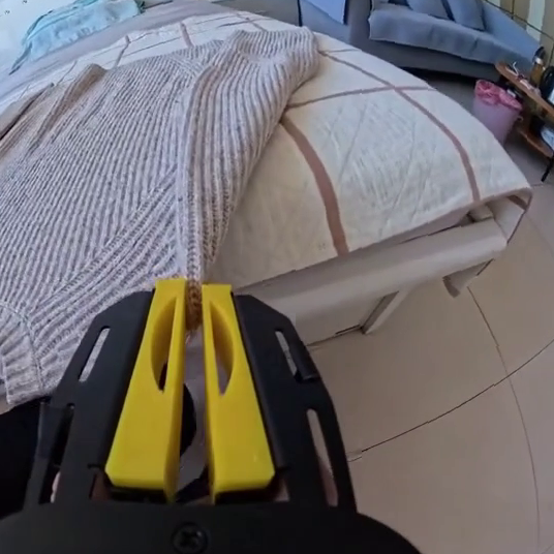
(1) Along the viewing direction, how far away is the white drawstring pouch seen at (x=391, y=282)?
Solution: I don't see any white drawstring pouch in this image.
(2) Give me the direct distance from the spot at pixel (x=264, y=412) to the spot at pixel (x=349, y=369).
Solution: About 75.9 cm
